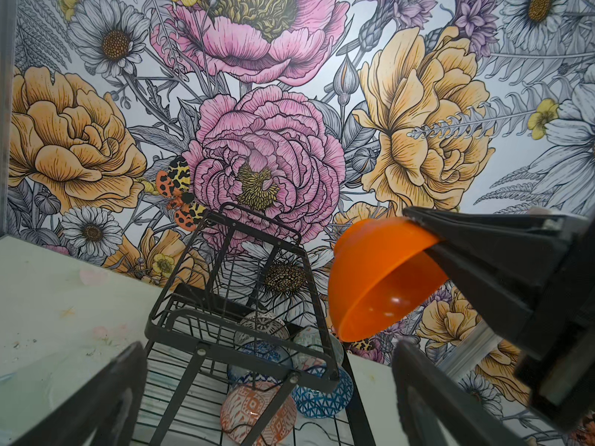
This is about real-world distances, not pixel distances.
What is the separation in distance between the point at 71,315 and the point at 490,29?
2.911 feet

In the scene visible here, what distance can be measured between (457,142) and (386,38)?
9.62 inches

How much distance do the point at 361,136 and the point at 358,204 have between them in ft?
0.446

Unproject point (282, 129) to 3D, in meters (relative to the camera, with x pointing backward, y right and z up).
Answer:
(-0.487, -0.032, 0.173)

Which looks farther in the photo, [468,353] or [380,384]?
[468,353]

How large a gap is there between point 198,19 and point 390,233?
459mm

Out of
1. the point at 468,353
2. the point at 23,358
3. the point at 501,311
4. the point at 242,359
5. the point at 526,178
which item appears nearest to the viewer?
the point at 501,311

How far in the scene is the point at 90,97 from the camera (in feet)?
1.362

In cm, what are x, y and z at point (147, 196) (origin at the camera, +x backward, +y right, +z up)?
(-50.1, -32.1, 5.3)

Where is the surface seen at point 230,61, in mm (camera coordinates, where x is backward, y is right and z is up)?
(-430, -121, 271)

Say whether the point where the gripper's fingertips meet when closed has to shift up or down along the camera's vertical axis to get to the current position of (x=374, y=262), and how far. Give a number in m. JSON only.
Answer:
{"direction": "up", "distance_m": 0.025}

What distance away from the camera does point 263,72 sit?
44.5 cm

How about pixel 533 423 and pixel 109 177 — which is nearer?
pixel 109 177

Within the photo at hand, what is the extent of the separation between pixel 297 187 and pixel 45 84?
1.633ft

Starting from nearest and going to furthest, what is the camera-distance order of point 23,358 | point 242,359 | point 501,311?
point 501,311
point 242,359
point 23,358

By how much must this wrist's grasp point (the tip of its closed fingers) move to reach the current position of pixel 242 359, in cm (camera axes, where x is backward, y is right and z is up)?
(-14.7, -4.3, -7.5)

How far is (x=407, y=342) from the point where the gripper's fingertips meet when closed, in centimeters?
5.2

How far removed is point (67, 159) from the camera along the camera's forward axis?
449 mm

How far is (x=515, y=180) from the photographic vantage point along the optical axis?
0.596 m

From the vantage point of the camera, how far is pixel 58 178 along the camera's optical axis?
46.0 centimetres

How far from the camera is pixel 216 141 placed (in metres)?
0.478

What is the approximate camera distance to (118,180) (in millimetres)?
479

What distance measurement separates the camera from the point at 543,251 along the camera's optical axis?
11.7cm

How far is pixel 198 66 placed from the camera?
1.394ft

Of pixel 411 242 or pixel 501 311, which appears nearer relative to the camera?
pixel 501 311

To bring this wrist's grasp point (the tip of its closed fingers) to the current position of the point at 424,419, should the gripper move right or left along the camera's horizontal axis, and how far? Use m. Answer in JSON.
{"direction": "right", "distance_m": 0.052}

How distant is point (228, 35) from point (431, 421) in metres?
0.515
